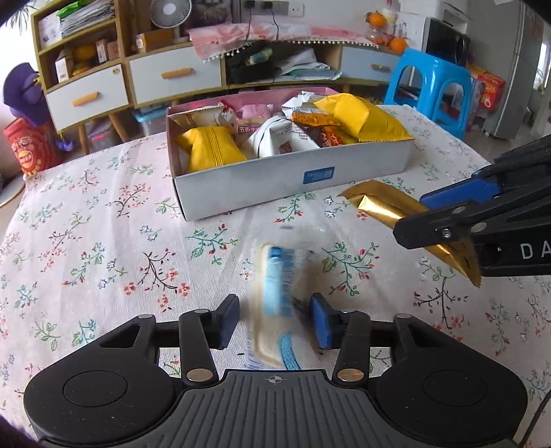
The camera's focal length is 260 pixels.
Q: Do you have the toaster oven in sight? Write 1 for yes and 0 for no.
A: 0
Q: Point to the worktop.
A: (86, 241)
